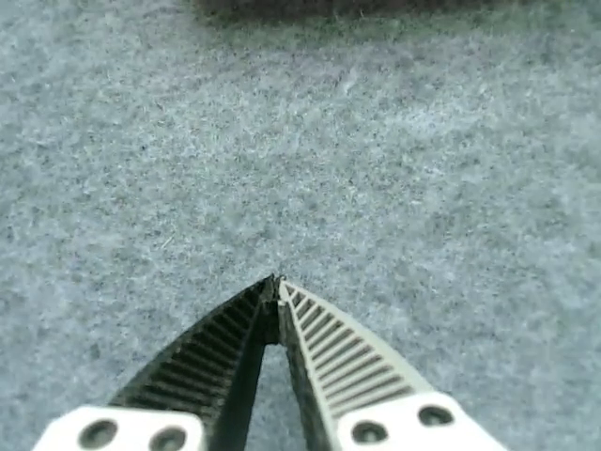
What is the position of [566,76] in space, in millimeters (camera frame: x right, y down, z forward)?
(87, -48, 138)

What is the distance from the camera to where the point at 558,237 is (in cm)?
13.3

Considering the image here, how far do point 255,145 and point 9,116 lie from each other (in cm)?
9.2

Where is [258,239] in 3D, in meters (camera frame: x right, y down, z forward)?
(-0.014, 0.005, 0.141)

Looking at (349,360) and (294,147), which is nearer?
(349,360)

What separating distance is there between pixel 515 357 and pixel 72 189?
0.511ft

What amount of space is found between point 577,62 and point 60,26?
7.12 inches

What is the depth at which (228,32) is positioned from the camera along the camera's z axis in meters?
0.15

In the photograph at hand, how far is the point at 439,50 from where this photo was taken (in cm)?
14.3

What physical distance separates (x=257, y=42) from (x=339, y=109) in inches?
1.49

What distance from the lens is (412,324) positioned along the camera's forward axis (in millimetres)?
134

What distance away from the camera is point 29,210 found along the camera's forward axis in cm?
15.0

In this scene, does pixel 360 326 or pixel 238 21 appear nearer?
pixel 360 326

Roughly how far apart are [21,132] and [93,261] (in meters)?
0.06

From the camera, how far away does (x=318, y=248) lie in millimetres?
139

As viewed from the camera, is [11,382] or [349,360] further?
[11,382]

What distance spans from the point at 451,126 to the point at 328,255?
2.30 inches

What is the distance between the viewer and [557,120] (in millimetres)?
137

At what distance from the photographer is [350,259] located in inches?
5.43

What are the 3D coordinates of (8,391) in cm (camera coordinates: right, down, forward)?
(-9.9, 5.6, 14.3)

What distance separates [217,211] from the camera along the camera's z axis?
0.14m
